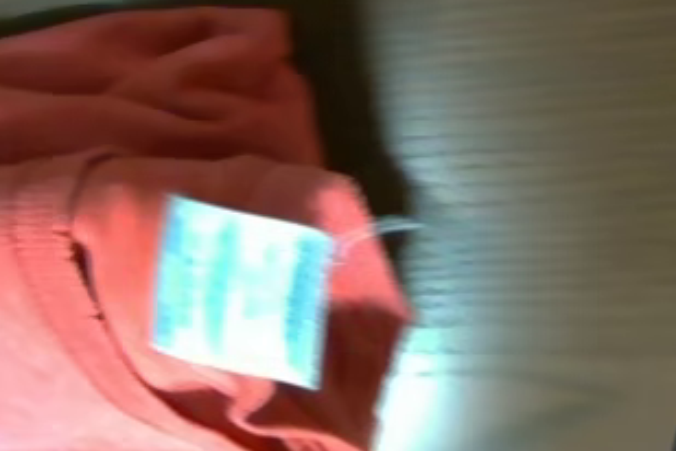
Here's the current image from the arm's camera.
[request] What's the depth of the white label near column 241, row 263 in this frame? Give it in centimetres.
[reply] 14.1
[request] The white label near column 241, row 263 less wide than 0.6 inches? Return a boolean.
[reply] false
